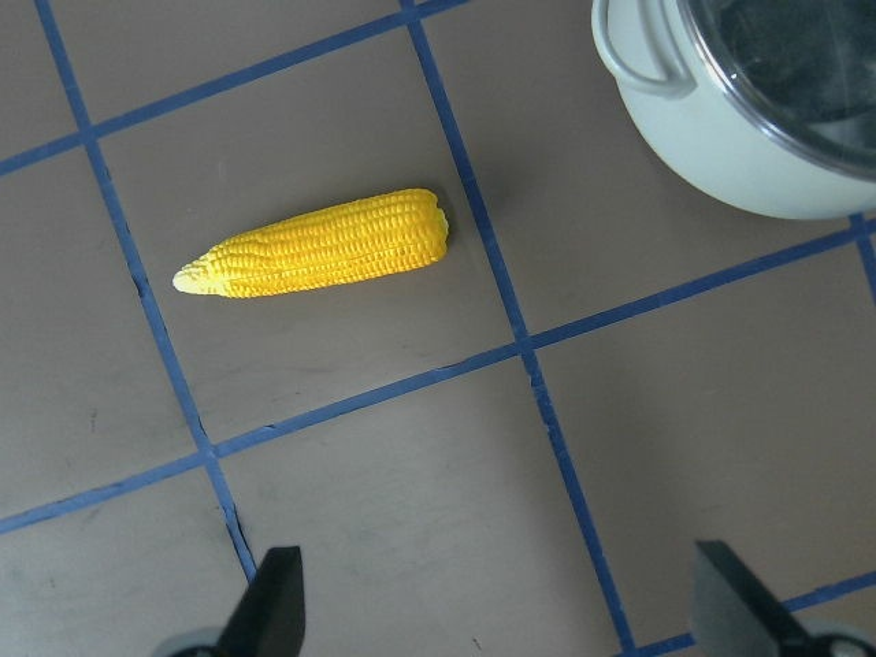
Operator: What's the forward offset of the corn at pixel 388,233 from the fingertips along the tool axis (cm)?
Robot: ~24.5 cm
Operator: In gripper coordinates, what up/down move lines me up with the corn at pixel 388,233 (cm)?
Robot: 9.3 cm up
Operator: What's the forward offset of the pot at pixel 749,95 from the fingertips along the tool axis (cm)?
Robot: ~14.9 cm
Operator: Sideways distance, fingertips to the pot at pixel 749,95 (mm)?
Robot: 131 mm right
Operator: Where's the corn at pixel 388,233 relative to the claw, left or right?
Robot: left
